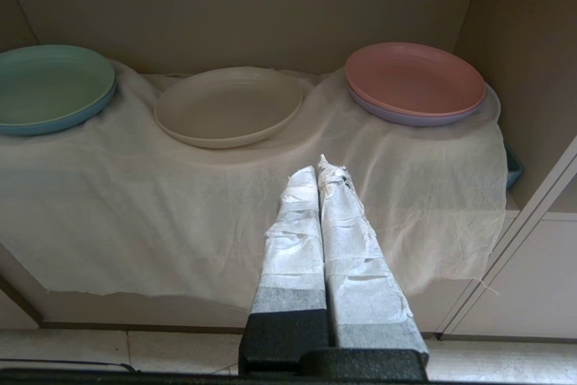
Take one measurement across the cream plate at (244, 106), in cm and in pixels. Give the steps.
True size ≈ 20.2 cm
Opposite edges: (153, 114), (302, 102)
Size in the image = √((302 - 153)² + (114 - 102)²) = 149 px
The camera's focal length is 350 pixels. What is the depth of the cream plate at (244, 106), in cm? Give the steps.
Distance from the camera = focal length · true size / size in the image = 350 · 20.2 / 149 = 47.4 cm
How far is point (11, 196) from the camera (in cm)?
44.0
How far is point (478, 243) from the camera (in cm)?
49.0
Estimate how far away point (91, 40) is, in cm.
63.6
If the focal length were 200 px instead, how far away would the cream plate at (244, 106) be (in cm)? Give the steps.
Distance from the camera = focal length · true size / size in the image = 200 · 20.2 / 149 = 27.1 cm
